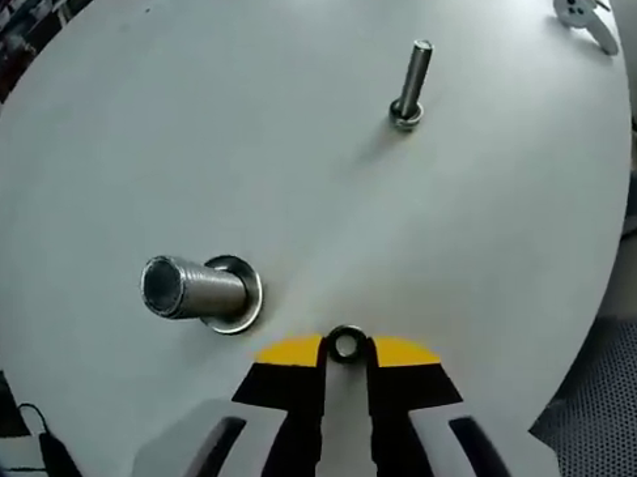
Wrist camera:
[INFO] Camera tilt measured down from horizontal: 76°
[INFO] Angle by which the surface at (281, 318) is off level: 0°
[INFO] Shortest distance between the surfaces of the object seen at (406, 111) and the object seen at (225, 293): 110 millimetres
